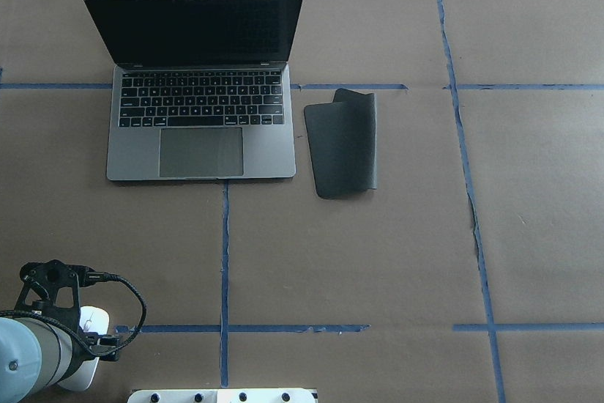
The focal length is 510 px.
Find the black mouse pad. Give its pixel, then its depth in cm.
(342, 130), 86.2 cm
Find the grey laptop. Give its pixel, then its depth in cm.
(200, 89), 89.0 cm
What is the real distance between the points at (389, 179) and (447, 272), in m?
0.166
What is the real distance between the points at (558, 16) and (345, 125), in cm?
47.2
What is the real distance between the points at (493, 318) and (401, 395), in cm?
18.1
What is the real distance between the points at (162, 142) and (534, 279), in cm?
62.2
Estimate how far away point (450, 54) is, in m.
0.926
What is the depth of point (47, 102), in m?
0.889
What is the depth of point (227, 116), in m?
0.863
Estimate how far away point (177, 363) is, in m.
0.738
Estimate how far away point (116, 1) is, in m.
0.936
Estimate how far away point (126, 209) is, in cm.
82.0
